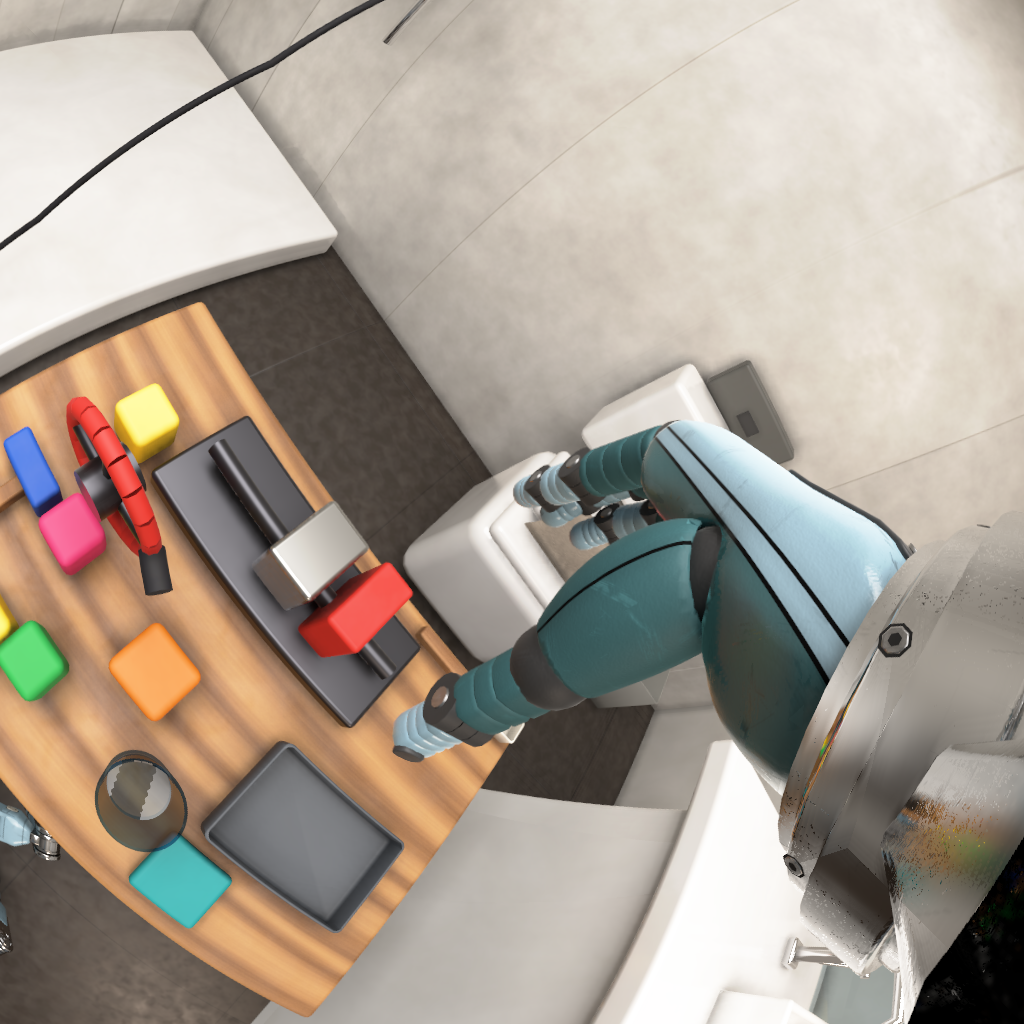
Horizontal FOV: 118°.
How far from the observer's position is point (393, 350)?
1.704 metres

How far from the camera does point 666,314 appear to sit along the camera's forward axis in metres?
1.238

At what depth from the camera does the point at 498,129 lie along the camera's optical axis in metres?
1.135

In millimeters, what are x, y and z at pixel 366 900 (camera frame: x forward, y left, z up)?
(375, 145, -388)

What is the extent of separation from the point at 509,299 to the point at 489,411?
0.414 meters

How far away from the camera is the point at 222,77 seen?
4.170 feet

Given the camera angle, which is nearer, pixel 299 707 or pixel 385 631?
pixel 299 707

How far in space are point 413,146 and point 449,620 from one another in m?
1.489

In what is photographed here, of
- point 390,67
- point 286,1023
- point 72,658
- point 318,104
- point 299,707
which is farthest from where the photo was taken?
point 318,104

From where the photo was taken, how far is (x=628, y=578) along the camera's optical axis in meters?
0.080

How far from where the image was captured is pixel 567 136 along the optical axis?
1.071 m

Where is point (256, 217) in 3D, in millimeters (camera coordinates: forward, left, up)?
(1281, 837, 964)

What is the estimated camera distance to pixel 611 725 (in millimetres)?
1908

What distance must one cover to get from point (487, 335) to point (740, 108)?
1036mm

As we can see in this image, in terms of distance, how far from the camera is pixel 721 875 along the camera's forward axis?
0.475 metres

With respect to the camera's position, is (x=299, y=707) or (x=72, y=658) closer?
(x=72, y=658)

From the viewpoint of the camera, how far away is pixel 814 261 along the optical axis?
96.0 cm

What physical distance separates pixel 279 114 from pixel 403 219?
82.5cm

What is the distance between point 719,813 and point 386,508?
1243 millimetres

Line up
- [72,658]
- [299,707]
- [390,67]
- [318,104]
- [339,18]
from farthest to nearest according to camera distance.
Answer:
[318,104]
[390,67]
[339,18]
[299,707]
[72,658]

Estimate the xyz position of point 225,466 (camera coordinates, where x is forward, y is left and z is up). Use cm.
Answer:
(37.8, 24.7, 3.9)

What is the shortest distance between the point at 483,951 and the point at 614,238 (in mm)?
1550

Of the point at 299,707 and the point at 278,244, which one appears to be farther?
the point at 278,244
